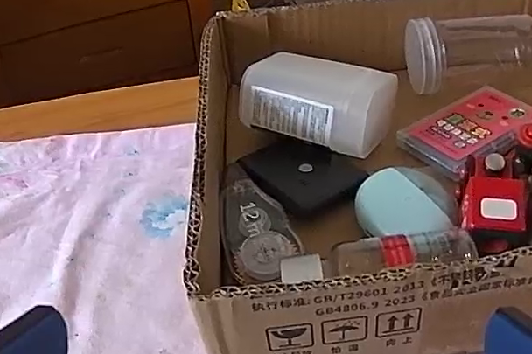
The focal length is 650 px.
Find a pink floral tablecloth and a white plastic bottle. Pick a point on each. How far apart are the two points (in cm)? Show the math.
Pink floral tablecloth: at (74, 211), depth ≈ 40.5 cm
White plastic bottle: at (317, 101), depth ≈ 37.7 cm
Difference across the image ≈ 16.7 cm
Depth difference = 40.5 - 37.7 = 2.8 cm
Straight-line distance = sqrt(difference across the image^2 + depth difference^2) = sqrt(16.7^2 + 2.8^2) = 16.9 cm
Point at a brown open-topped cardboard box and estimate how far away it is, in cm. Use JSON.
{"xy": [459, 315], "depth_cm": 27.7}
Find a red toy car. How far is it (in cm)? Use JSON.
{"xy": [496, 206], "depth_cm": 29.9}
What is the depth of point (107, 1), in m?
1.144
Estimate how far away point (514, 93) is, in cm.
44.4
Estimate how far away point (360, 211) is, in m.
0.345
